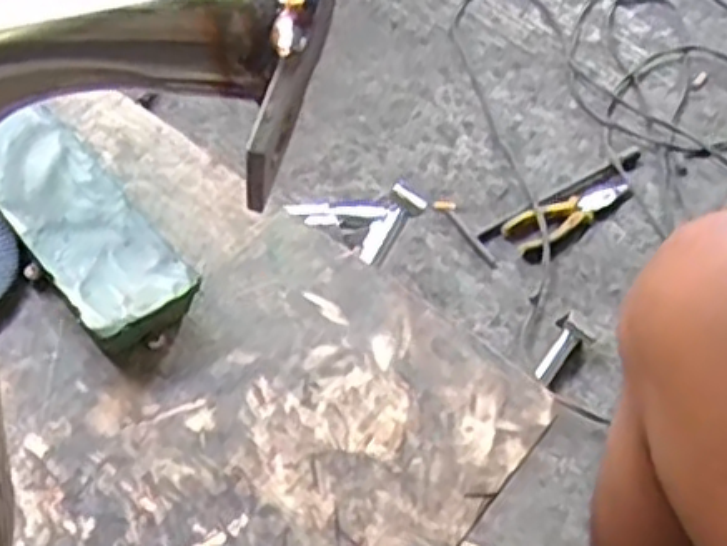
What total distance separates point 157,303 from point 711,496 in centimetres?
29.0

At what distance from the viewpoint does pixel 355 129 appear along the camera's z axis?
127.1 centimetres

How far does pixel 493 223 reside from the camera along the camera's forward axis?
3.862 feet

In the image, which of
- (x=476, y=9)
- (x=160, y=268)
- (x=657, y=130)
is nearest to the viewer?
(x=160, y=268)

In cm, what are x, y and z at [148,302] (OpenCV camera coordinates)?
(-11.5, 1.6, 50.3)

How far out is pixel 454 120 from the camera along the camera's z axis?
128.8 cm

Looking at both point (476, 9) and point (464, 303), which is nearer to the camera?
point (464, 303)

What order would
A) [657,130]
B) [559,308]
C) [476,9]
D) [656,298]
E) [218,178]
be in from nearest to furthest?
[656,298], [218,178], [559,308], [657,130], [476,9]

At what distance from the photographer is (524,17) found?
143.9cm

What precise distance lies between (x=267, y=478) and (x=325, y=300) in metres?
0.117

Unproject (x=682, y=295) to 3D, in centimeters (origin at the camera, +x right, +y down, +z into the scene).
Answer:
(14.7, 1.0, 43.6)

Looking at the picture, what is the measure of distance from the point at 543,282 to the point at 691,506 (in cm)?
68.7

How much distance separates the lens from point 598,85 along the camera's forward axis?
4.449 feet

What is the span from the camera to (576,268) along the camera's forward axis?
45.25 inches

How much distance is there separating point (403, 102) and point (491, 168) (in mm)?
171

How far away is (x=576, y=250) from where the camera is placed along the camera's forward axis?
1.167 m

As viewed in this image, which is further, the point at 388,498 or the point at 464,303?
the point at 464,303

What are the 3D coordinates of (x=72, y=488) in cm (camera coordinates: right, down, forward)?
(-14.7, 10.9, 47.1)

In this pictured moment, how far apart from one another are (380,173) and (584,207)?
0.263m

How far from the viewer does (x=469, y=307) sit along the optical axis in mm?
1098

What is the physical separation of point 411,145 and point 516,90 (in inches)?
7.58

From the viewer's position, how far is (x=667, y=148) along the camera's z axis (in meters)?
1.275

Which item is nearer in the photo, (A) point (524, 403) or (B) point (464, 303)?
(A) point (524, 403)
